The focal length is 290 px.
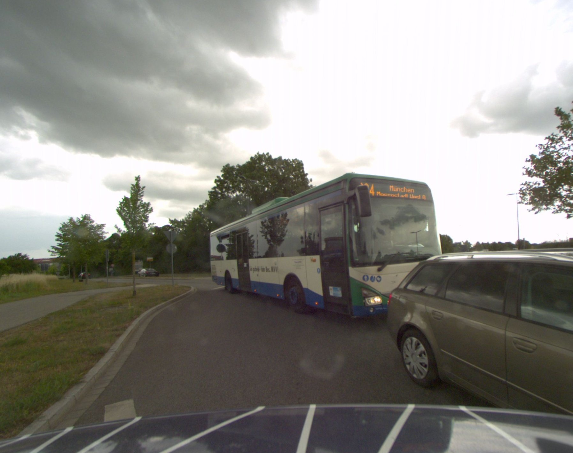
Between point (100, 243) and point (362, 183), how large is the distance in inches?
1082

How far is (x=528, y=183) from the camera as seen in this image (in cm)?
1525

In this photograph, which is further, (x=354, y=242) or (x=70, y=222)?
(x=70, y=222)

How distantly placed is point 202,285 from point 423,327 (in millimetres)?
19446

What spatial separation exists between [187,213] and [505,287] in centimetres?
5999

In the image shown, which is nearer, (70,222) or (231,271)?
(231,271)

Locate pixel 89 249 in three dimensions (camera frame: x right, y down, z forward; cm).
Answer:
(-1656, 208, 2634)

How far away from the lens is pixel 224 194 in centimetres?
4664

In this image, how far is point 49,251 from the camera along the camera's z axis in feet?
101

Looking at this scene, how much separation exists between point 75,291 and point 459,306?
24.0m

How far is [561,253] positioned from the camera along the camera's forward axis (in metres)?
12.0

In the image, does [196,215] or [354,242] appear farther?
[196,215]

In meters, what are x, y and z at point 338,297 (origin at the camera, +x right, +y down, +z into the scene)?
(1.00, 1.36, 5.42)

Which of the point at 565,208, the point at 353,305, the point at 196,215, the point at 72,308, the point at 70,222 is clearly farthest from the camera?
the point at 196,215

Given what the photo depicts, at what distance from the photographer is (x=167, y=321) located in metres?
8.17

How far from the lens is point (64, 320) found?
346 inches

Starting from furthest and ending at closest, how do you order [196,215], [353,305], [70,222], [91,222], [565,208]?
[196,215], [70,222], [91,222], [565,208], [353,305]

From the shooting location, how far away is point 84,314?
939cm

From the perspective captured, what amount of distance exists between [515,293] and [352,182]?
3699 millimetres

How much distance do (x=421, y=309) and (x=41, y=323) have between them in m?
10.3

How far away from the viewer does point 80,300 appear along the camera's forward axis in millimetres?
14239

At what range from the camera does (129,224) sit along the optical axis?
13.5 metres

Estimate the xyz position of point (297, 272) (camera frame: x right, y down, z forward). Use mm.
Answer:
(288, 1084, 6807)
